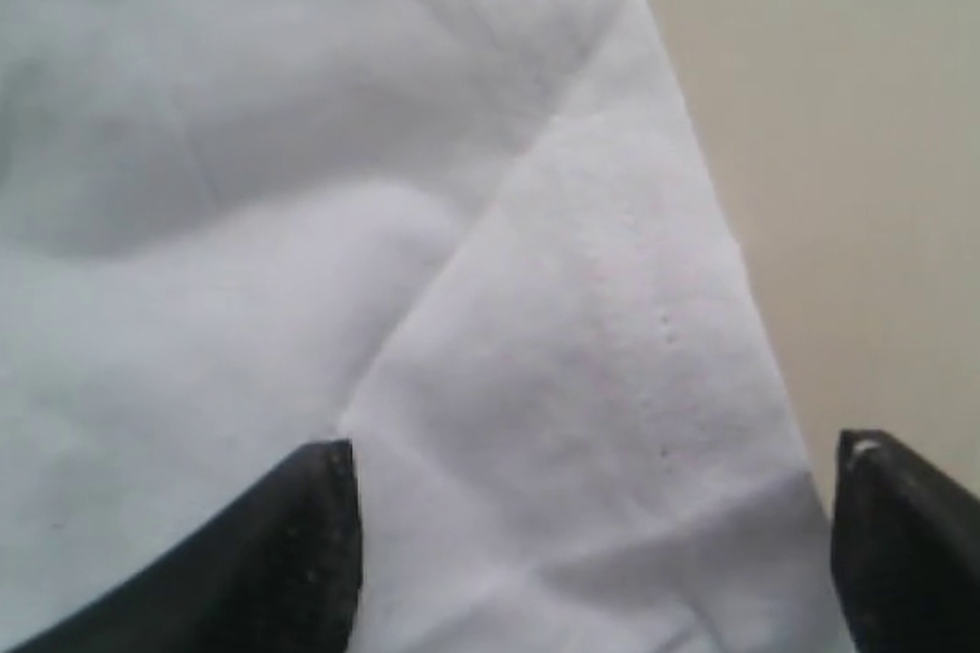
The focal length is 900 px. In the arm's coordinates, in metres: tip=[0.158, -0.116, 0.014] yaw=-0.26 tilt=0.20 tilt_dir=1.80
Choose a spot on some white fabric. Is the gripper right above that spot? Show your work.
White fabric: at (353, 169)
Where the gripper would land: (602, 467)
Error right in the picture ≈ -0.037 m
Error up in the picture ≈ 0.043 m
Picture right, in the arm's axes = (cos(yaw), sin(yaw)) = (cos(-0.26), sin(-0.26)) = (0.966, -0.257)
Picture up, in the arm's axes = (-sin(yaw), cos(yaw)) = (0.257, 0.966)
Move = error right * picture right + error up * picture up = -0.037 * (0.966, -0.257) + 0.043 * (0.257, 0.966) = (-0.025, 0.051) m
New position = tip + move = (0.158, -0.116) + (-0.025, 0.051) = (0.133, -0.065) m
Distance to move = sqrt((-0.025)^2 + 0.051^2) = 0.057 m
Lined up (within 0.02 m)? 0.057 >= 0.02, so no
